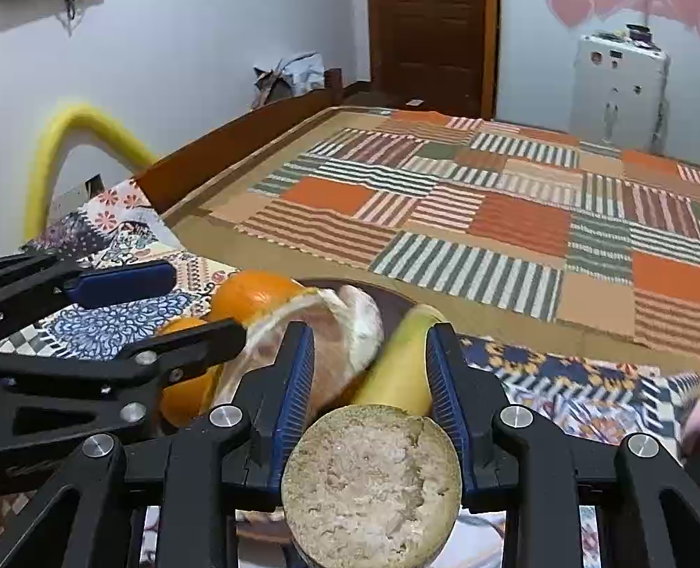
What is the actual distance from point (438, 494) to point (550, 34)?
2.051 metres

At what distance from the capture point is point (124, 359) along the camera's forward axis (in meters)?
0.127

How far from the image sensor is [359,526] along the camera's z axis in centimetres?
6.6

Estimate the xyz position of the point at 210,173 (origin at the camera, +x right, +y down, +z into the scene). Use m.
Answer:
(-0.324, -0.247, 0.928)

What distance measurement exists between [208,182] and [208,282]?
63.2cm

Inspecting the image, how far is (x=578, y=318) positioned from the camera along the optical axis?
541 millimetres

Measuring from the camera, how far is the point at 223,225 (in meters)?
0.796

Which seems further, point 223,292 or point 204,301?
point 204,301

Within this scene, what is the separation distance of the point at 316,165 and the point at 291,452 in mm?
958

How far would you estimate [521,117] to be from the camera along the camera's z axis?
1.840m

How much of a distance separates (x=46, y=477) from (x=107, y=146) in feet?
4.822

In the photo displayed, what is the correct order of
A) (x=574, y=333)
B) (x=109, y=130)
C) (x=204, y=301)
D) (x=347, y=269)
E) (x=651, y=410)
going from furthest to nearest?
(x=109, y=130) > (x=347, y=269) > (x=574, y=333) > (x=204, y=301) > (x=651, y=410)

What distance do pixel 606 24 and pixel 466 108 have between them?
46.00 inches

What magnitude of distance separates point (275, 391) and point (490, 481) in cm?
4.8

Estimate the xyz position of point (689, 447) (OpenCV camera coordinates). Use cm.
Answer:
(34.9, 18.7, 32.1)

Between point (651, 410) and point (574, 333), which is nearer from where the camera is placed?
point (651, 410)

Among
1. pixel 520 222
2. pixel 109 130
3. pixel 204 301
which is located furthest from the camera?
pixel 109 130

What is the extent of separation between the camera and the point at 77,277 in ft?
0.555

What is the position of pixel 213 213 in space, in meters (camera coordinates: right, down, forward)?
(-0.279, -0.139, 0.836)

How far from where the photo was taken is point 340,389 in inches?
8.28

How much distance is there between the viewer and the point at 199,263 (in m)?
0.391

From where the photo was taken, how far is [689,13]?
1.109 m

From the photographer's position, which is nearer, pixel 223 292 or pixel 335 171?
pixel 223 292
